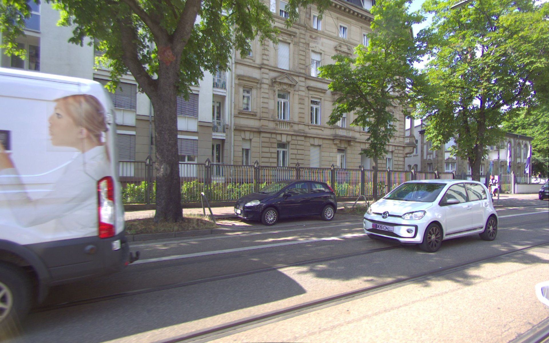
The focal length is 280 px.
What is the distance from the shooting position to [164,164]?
26.4 ft

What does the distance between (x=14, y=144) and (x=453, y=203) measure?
750cm

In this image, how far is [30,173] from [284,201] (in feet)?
24.5

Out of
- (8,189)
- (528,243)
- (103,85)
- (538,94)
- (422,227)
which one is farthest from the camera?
(538,94)

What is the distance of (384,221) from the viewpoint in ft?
20.4

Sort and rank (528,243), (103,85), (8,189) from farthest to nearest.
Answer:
(528,243), (103,85), (8,189)

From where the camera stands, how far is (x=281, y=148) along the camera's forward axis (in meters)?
22.3

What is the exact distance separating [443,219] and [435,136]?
14563mm

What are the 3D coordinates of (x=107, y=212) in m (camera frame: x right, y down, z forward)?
(-1.76, 0.39, 2.93)

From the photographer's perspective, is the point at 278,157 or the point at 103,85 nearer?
the point at 103,85

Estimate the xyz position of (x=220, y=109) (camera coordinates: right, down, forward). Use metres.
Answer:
(-4.08, -4.44, 20.45)

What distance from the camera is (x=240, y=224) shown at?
9.24 metres

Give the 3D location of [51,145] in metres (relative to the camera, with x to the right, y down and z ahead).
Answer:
(-2.21, -0.26, 2.76)

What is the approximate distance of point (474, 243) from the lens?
6566 mm

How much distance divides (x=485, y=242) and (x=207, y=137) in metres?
16.3

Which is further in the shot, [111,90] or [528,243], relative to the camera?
[528,243]

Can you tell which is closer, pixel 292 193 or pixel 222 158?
pixel 292 193

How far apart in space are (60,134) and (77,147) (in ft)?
0.61

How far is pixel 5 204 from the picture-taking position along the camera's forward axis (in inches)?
101

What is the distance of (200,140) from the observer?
1894 cm

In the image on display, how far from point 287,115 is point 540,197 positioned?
2201 centimetres

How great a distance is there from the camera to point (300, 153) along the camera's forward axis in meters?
22.8

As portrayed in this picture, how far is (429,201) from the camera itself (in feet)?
19.8
